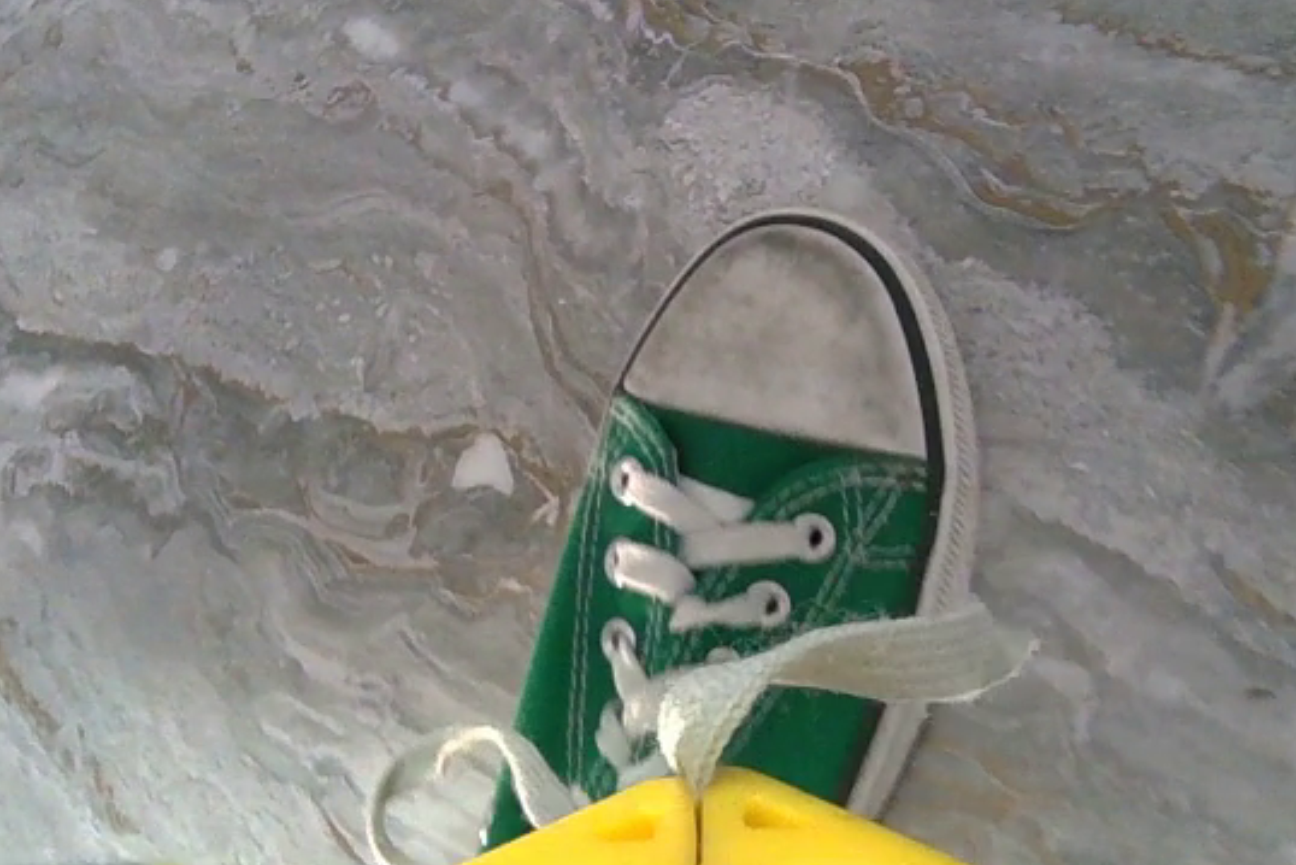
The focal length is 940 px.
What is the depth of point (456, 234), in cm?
30.2
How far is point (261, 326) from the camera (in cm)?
32.8
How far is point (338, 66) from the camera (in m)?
0.345
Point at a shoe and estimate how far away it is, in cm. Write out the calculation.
Location: (772, 533)
Opposite edges: (574, 519), (922, 721)
Size in the image = sqrt((922 - 574)^2 + (721 - 519)^2) = 402 px
Real size ≈ 8.7 cm
Depth = focal length * real size / size in the image = 940 * 8.7 / 402 = 20.3 cm
